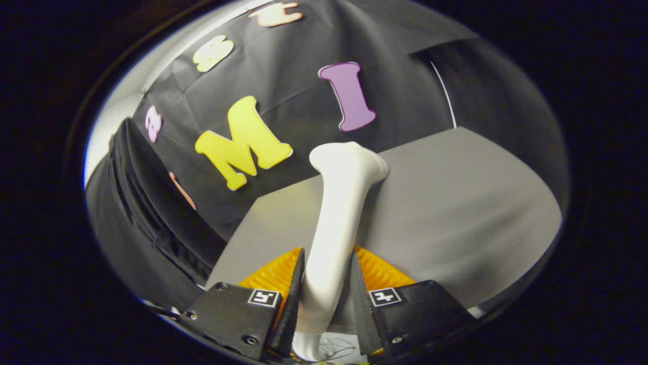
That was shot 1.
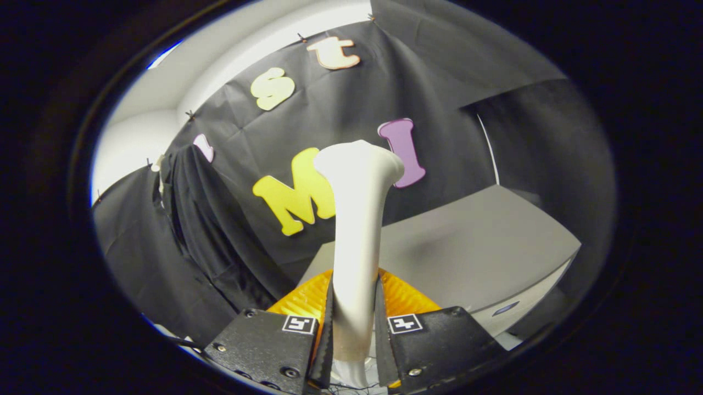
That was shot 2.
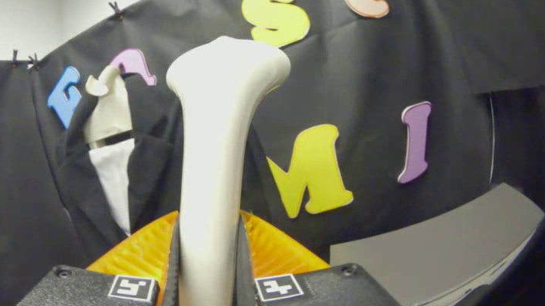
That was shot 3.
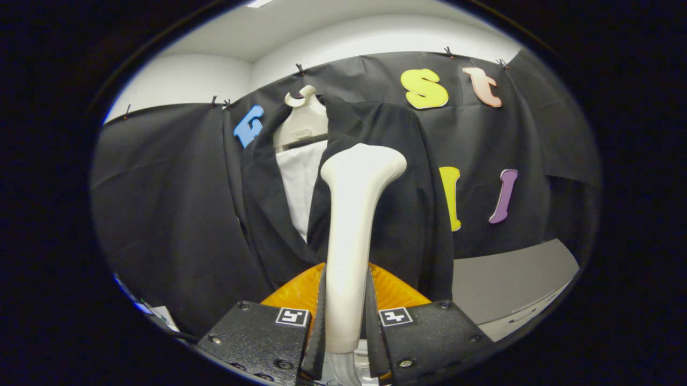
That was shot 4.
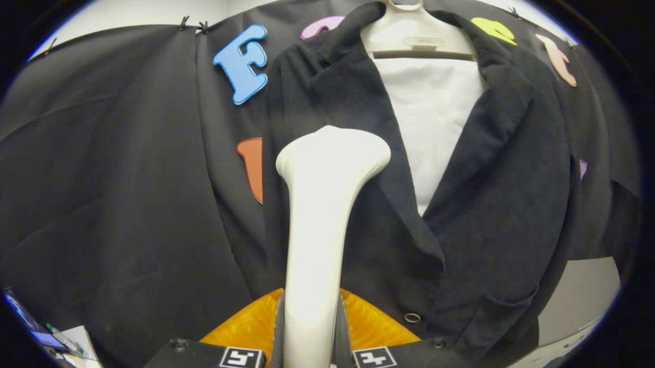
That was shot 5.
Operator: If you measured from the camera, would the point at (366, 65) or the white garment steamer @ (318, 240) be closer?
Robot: The white garment steamer @ (318, 240).
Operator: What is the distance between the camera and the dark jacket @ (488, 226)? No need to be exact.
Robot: 190 millimeters.
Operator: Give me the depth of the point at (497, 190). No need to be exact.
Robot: 182 millimeters.
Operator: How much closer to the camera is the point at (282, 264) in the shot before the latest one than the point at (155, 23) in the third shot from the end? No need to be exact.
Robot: 383 millimeters.
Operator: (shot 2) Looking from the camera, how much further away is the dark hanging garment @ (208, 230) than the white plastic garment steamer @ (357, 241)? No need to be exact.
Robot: 167 millimeters.
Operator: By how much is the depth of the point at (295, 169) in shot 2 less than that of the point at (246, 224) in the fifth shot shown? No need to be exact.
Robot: 157 millimeters.
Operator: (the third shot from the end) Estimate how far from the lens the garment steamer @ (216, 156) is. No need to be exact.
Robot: 124 millimeters.
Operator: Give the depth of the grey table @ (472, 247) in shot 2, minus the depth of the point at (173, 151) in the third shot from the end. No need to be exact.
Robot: -85 millimeters.
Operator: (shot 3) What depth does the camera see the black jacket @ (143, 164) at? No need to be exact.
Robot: 308 millimeters.
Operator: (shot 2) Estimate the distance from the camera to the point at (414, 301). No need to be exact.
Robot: 84 millimeters.
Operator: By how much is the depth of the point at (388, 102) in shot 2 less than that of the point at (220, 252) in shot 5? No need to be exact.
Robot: 282 millimeters.
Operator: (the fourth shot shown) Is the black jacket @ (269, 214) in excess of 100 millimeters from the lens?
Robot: Yes.
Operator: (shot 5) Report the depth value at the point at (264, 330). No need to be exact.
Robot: 79 millimeters.
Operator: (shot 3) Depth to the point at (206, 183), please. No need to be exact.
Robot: 120 millimeters.
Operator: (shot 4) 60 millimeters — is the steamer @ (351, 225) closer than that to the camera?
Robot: No.
